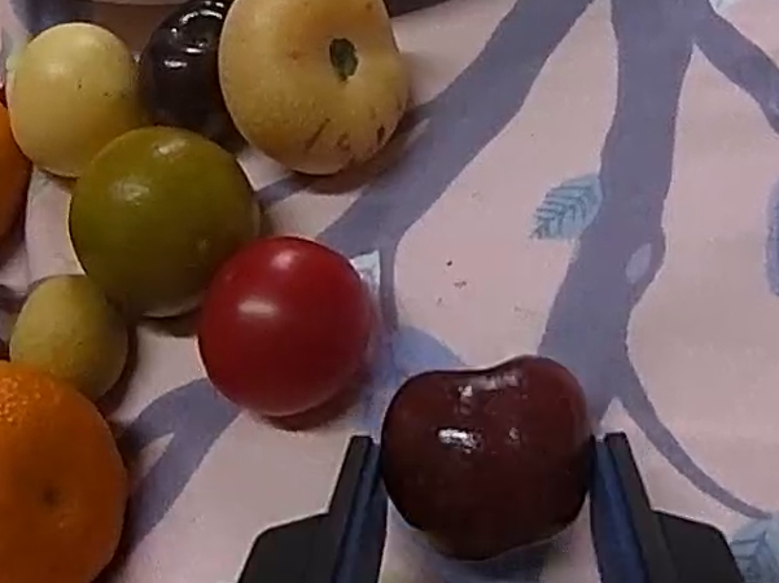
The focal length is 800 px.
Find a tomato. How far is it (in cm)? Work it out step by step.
Pixel: (285, 327)
Opposite edges: (249, 413), (331, 248)
Apparent span = sqrt((331 - 249)^2 + (413 - 248)^2) = 184 px
Physical span ≈ 3.3 cm
Distance from the camera = focal length * physical span / apparent span = 800 * 3.3 / 184 = 14.3 cm
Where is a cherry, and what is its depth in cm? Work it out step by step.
Pixel: (486, 456)
Opposite edges: (473, 369), (505, 557)
Apparent span = sqrt((505 - 473)^2 + (557 - 369)^2) = 191 px
Physical span ≈ 2.9 cm
Distance from the camera = focal length * physical span / apparent span = 800 * 2.9 / 191 = 12.1 cm
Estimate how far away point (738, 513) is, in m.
0.126
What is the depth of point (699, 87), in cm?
17.7
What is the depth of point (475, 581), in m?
0.128
